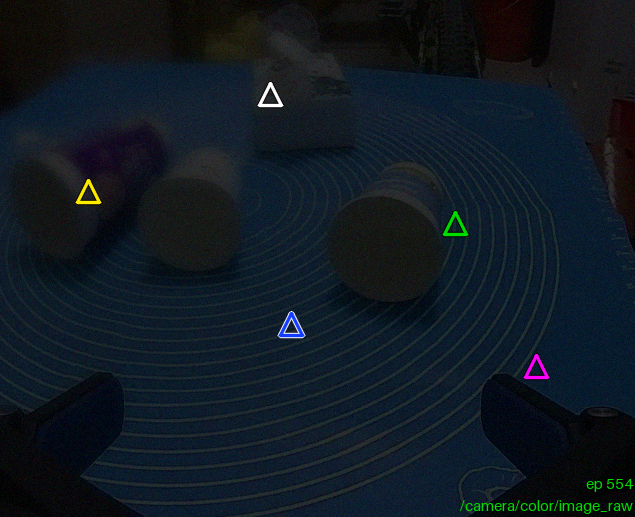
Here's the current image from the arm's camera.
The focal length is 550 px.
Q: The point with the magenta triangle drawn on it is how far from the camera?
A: 303mm
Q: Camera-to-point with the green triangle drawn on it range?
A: 421mm
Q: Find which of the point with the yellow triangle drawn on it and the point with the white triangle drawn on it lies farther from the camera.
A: the point with the white triangle drawn on it
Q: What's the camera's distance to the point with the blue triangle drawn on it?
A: 336mm
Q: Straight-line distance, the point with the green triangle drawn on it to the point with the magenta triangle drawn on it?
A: 149mm
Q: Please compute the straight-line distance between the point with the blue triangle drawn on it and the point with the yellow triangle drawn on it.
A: 164mm
